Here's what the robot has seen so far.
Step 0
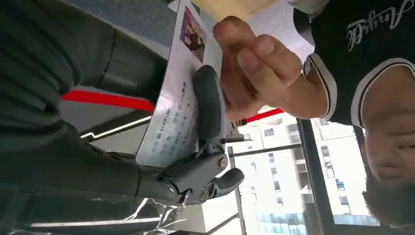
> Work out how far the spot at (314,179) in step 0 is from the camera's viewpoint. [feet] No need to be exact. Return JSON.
{"value_ft": 10}
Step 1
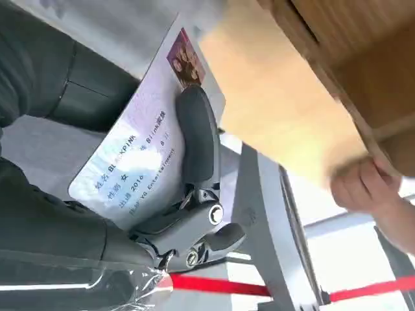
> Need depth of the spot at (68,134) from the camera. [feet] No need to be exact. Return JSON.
{"value_ft": 5}
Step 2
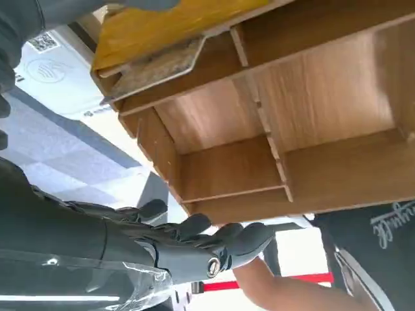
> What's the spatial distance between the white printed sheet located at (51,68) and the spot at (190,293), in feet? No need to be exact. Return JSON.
{"value_ft": 5}
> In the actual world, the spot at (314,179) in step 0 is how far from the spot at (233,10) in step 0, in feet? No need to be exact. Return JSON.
{"value_ft": 10}
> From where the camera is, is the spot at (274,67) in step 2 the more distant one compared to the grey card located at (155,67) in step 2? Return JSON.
{"value": true}
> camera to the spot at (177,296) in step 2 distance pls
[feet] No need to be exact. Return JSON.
{"value_ft": 4}
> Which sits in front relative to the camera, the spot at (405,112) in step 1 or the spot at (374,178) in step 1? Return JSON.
{"value": "spot at (405,112) in step 1"}
